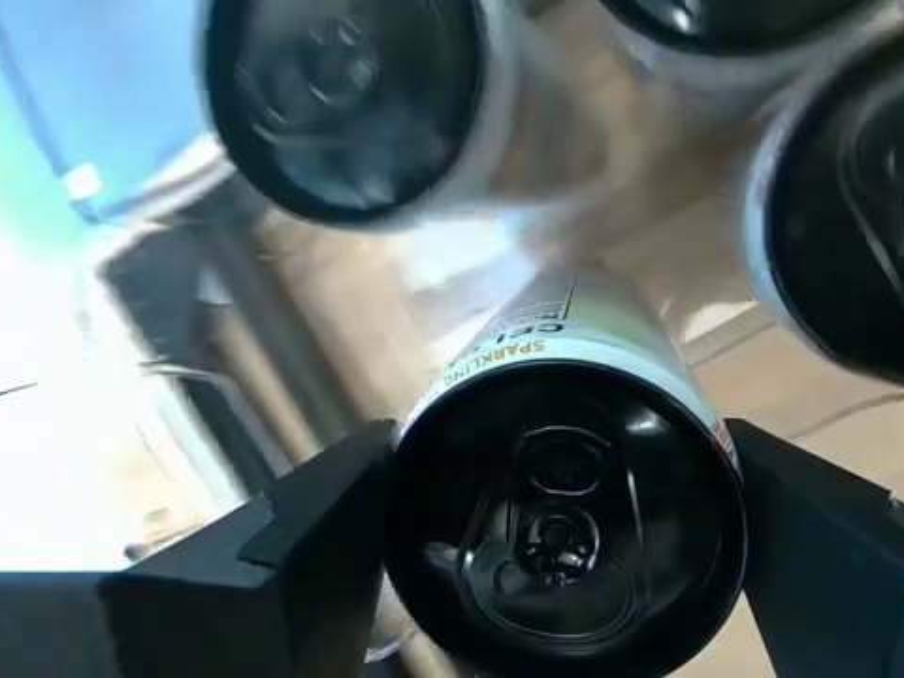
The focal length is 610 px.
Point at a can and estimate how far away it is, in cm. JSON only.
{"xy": [565, 535], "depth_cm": 8.4}
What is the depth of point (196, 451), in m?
0.317
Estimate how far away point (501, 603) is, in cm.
8.6
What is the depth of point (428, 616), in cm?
8.8
